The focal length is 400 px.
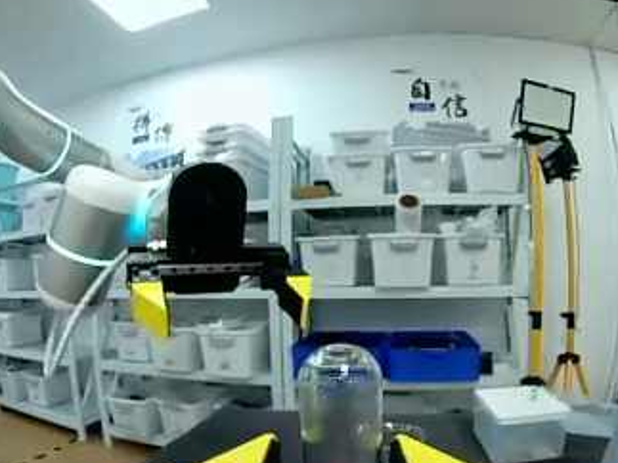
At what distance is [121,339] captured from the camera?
213.7cm

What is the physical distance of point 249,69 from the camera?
2.70 metres

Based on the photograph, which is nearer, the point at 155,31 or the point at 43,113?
the point at 43,113

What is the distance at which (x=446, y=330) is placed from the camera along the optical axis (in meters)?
2.17

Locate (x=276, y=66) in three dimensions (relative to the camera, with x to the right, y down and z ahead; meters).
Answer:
(-0.237, -1.162, 2.656)

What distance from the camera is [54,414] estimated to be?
7.110ft

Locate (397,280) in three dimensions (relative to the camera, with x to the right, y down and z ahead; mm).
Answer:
(380, 207, 1713)

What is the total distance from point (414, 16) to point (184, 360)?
2.42 meters

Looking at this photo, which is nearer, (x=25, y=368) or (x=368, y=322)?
(x=368, y=322)

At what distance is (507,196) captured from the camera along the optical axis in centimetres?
167.1

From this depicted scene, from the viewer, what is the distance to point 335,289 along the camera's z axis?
181.5cm

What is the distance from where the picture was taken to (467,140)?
2.27 metres

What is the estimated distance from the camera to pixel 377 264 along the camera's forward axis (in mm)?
1733

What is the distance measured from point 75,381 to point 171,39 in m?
2.34

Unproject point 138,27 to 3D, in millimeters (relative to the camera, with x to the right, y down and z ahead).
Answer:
(-1109, -1361, 2233)

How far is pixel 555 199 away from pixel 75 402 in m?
3.19

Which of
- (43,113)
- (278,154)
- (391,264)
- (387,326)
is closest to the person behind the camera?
(43,113)

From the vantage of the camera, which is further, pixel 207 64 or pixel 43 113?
pixel 207 64

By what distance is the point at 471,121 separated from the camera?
7.520ft

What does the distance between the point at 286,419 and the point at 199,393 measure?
172.7cm

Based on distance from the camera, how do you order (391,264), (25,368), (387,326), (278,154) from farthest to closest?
(25,368) → (387,326) → (278,154) → (391,264)

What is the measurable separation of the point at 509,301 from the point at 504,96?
1.29 metres

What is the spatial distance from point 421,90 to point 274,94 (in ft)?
3.15
